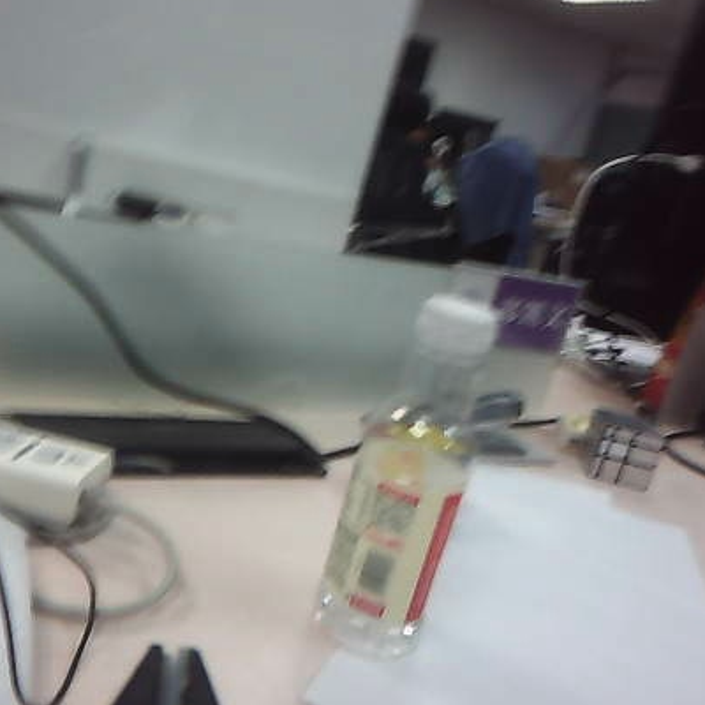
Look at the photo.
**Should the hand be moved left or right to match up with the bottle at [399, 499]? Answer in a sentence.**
In this image, the bottle at [399, 499] sits on the gripper's right.

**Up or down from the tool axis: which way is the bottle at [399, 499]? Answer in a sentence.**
In the tool frame, the vertical direction toward the bottle at [399, 499] is down.

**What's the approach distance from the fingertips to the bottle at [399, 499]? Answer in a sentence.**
For the fingertips to be even with the bottle at [399, 499], the arm must advance 10.5 inches.

